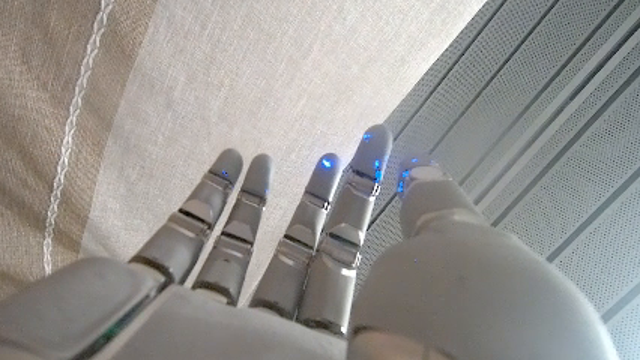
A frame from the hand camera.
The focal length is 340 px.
1. Give the 3D distance separating the surface at [44, 227] and the surface at [630, 309].
a. 3.64 metres
b. 1.89 metres
b
2. Are the camera and the surface at [604, 237] separated by more than 2 metres?
a. No
b. Yes
a
3. Now determine: the surface at [561, 159] or the surface at [30, 110], which is farther from the camera?
a. the surface at [30, 110]
b. the surface at [561, 159]
b
4. Let me know the depth of the surface at [470, 2].
a. 0.11 metres
b. 0.38 metres
c. 0.20 metres
d. 0.71 metres
d
5. I want to know how far the surface at [44, 227] is from the camera.
a. 0.27 metres
b. 0.51 metres
c. 0.14 metres
b
6. Any idea how far the surface at [622, 18] is from the surface at [561, 159]?
a. 0.28 metres
b. 0.45 metres
c. 0.73 metres
b
7. What's the camera's distance to the surface at [630, 309]?
a. 0.66 metres
b. 1.35 metres
b
8. What's the depth of the surface at [622, 18] in this frame?
a. 1.31 metres
b. 0.69 metres
c. 0.36 metres
d. 2.51 metres
a
